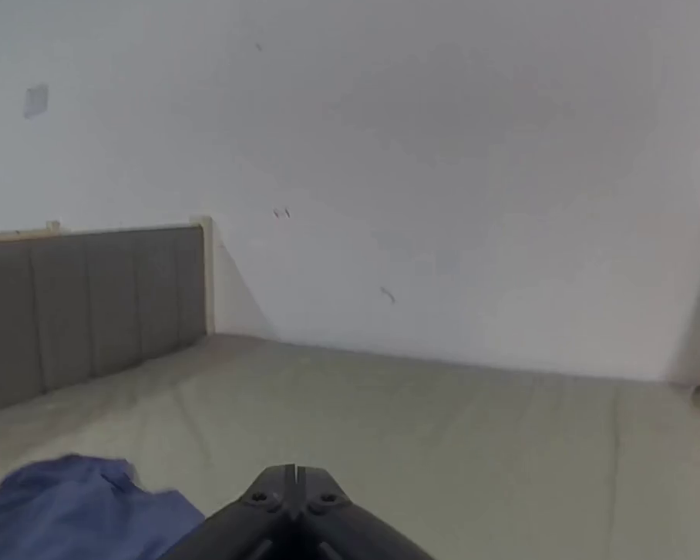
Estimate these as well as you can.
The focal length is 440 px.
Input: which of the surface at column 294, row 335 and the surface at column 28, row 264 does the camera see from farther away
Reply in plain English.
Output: the surface at column 294, row 335
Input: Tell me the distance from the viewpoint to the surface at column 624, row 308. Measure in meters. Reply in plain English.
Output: About 1.018m from the camera.
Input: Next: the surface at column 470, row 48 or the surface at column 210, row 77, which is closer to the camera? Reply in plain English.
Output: I'd say the surface at column 470, row 48.
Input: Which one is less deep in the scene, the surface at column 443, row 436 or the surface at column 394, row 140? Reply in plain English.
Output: The closer one is the surface at column 443, row 436.
